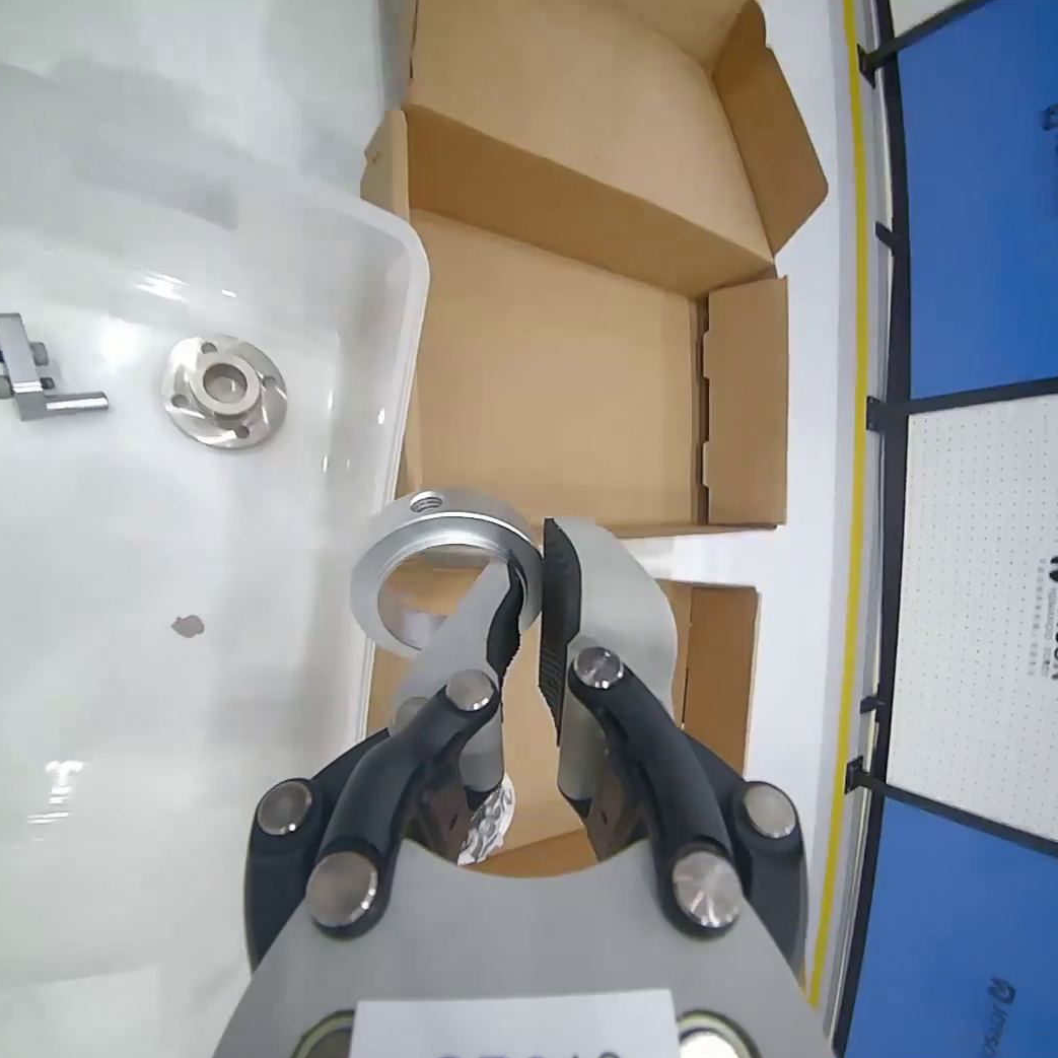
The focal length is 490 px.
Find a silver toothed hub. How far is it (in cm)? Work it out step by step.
Position in the image: (222, 393)
Edge pixels: (224, 335), (224, 447)
Apparent span = 447 - 335 = 112 px
Physical span ~ 5.7 cm
Distance from the camera = focal length * physical span / apparent span = 490 * 5.7 / 112 = 24.9 cm
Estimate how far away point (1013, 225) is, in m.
1.557
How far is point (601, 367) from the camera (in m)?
0.373
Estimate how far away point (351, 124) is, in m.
0.277
